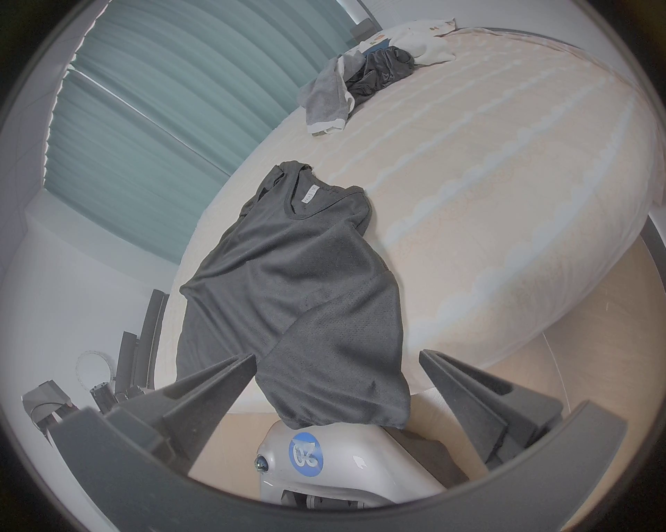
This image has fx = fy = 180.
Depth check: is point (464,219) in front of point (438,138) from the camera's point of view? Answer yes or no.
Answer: yes
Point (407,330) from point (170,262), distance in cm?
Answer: 304.2 centimeters
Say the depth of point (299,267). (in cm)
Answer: 19.7 centimeters
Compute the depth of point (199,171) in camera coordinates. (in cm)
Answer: 134.9 centimeters
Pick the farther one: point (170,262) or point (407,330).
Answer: point (170,262)
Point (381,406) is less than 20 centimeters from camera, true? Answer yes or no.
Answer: yes
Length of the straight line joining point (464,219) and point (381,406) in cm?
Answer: 15.0 centimeters
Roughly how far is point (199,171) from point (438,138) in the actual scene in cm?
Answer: 198.6 centimeters
